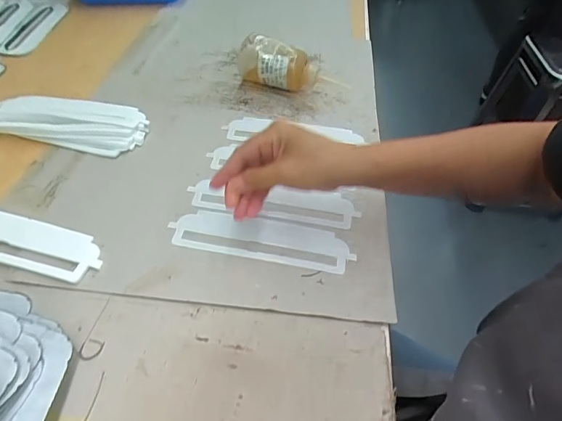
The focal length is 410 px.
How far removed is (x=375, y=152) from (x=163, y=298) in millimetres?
237

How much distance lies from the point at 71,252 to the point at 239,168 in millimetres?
183

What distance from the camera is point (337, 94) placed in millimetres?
587

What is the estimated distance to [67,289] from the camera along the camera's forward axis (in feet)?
1.23

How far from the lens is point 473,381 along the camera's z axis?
288 millimetres

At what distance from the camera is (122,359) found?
337 millimetres

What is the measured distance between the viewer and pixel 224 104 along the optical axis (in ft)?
1.88

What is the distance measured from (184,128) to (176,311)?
268 millimetres

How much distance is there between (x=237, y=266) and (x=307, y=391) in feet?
0.43

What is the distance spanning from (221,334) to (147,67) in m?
0.44

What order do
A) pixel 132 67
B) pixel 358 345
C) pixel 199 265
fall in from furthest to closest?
1. pixel 132 67
2. pixel 199 265
3. pixel 358 345

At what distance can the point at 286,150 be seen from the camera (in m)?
0.36

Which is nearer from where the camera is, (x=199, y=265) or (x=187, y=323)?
(x=187, y=323)

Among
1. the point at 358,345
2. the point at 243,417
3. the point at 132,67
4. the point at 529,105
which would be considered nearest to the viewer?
the point at 243,417

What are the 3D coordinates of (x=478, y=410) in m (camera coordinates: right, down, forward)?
(0.122, 0.123, 0.252)

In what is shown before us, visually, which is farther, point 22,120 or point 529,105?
point 529,105

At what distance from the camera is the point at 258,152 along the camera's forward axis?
1.202 ft

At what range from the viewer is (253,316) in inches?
14.49

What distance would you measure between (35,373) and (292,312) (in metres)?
0.21

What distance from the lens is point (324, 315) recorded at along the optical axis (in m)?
0.37

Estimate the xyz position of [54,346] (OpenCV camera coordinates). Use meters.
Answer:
(-0.179, 0.108, 0.323)

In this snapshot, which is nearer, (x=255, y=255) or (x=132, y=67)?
(x=255, y=255)

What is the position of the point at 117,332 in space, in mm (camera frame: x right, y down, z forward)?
(-140, 105, 352)
